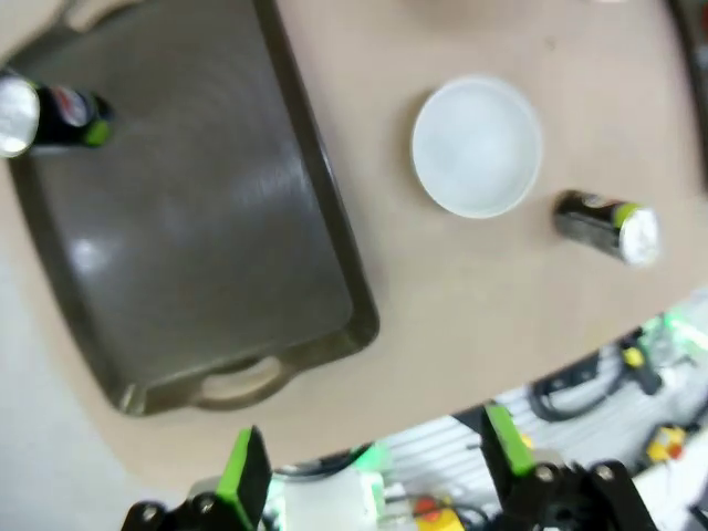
### Give the depth of the point at (355, 391) relative to the camera. No need to be exact. Tell me briefly.
Somewhere near 397 mm.

### Find the distance between the point at (312, 394) and the camera. No need to be exact. Tell me briefly.
392 mm from the camera.

### The point at (111, 123) is how far from the camera? No need to be exact. Tell me briefly.
Maybe 291 mm.

